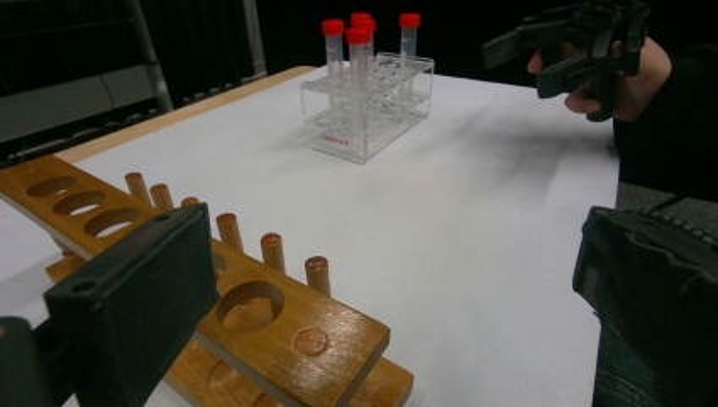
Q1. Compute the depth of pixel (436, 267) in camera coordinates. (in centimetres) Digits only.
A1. 26.0

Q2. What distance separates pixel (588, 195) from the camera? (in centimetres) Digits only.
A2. 32.7

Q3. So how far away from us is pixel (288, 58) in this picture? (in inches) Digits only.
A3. 59.0

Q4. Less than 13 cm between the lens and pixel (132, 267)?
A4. Yes

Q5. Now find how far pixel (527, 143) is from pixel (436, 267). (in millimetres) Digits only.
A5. 239

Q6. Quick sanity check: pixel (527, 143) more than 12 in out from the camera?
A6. Yes

